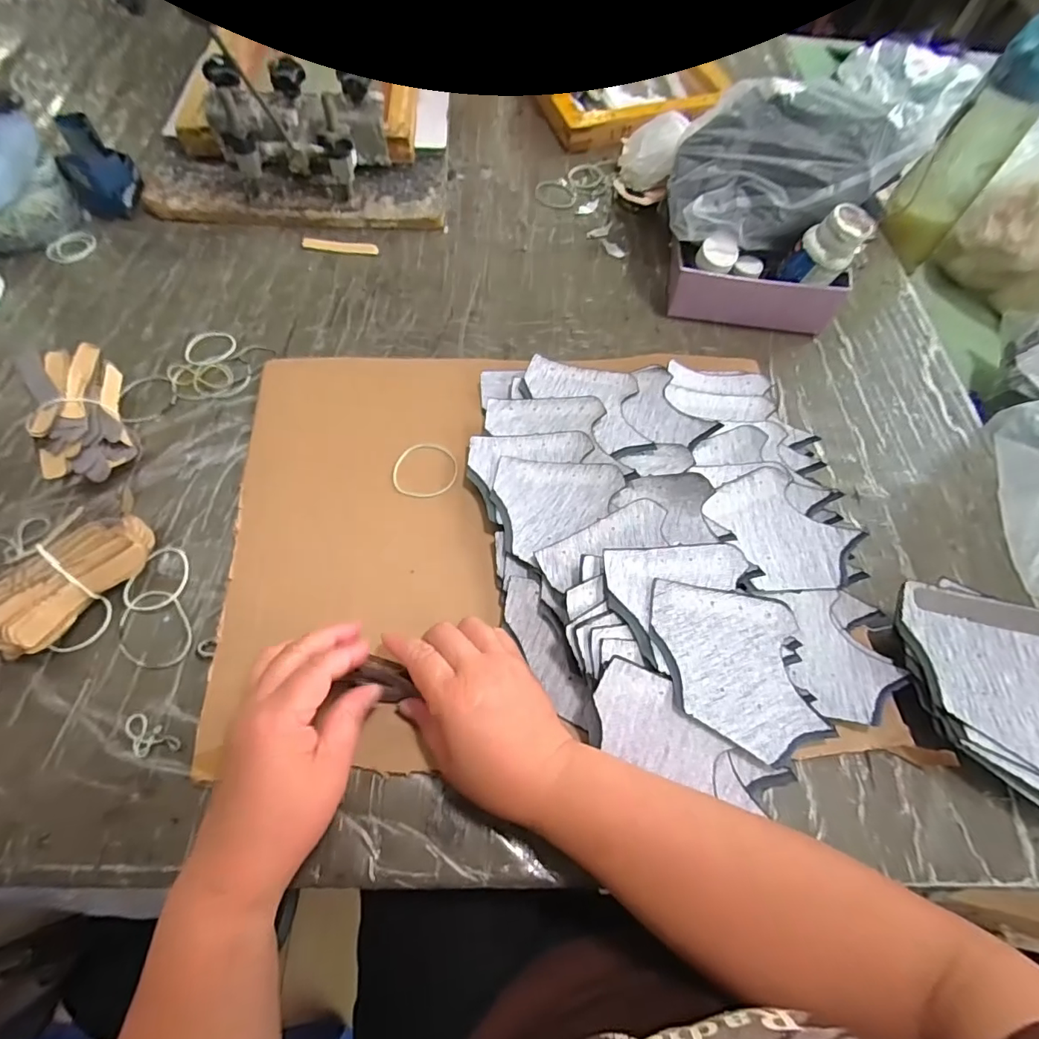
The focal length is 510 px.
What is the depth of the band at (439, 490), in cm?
44.6
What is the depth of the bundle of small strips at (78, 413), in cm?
43.6
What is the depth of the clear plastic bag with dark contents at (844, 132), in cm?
48.3
